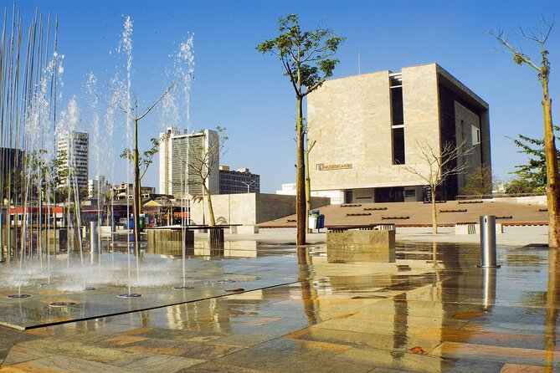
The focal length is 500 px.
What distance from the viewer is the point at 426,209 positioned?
168 ft

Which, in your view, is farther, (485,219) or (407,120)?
(407,120)

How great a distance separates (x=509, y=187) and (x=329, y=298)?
78.2m

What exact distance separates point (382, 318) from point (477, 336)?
107 centimetres

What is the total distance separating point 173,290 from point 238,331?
3.13 meters

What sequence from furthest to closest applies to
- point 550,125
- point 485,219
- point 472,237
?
point 472,237
point 550,125
point 485,219

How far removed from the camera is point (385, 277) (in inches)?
342

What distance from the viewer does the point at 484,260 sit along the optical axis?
10078mm

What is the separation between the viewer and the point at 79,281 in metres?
8.91

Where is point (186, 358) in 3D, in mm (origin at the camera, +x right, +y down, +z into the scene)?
(-713, 1309, 3830)

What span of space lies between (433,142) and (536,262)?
2503 inches

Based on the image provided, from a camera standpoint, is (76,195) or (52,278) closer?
(52,278)

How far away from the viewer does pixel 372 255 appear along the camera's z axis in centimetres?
1336

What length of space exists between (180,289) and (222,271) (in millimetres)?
2698

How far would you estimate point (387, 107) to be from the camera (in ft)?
250

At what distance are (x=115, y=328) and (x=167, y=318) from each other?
61cm

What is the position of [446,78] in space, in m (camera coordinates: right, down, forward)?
(25.81, -16.79, 78.00)

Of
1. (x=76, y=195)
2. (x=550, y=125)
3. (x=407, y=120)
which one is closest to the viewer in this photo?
(x=76, y=195)

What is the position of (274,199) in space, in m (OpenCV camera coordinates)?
(-0.59, 1.31, 50.66)

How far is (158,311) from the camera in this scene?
5926 millimetres

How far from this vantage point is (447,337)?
4250 millimetres

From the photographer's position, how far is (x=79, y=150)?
74.7 ft

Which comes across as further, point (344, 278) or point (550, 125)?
point (550, 125)
